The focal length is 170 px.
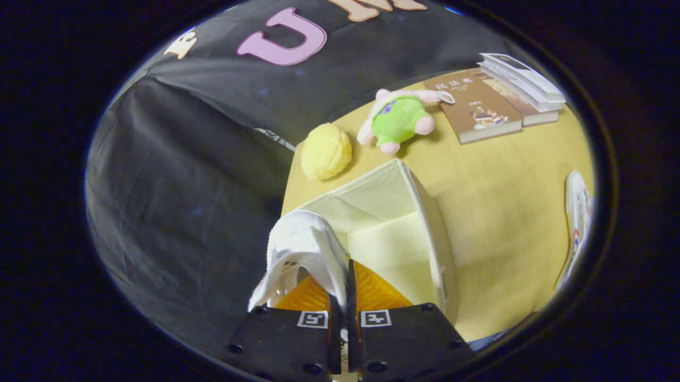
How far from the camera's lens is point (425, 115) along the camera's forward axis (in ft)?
0.88

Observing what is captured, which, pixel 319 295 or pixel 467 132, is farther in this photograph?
pixel 467 132

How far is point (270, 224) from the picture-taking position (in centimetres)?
74.4

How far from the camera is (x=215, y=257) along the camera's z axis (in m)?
0.50

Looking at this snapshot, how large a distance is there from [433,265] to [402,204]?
0.486 feet

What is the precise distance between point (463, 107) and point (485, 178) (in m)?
0.19

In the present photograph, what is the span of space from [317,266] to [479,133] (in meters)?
0.36

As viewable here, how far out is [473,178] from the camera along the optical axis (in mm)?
252

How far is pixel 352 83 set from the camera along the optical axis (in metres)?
0.58

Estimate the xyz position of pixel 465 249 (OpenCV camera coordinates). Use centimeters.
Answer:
(19.6, 9.7, 22.2)

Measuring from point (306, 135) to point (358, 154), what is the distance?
1.737 feet

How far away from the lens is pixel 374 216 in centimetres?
28.6

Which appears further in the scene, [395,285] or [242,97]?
[242,97]

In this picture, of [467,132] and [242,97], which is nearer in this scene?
[467,132]

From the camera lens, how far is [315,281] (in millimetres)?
107

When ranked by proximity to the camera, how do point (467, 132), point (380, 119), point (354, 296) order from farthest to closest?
1. point (380, 119)
2. point (467, 132)
3. point (354, 296)

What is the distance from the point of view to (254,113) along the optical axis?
0.69 m

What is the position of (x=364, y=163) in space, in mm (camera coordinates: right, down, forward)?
(50, -100, 431)

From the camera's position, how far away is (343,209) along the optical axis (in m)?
0.25

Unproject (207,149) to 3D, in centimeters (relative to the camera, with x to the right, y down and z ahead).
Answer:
(-59.9, -24.1, 56.5)

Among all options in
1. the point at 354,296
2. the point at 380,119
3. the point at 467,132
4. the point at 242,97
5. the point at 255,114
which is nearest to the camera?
the point at 354,296

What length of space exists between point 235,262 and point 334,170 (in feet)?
1.87

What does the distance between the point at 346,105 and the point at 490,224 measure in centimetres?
76.0
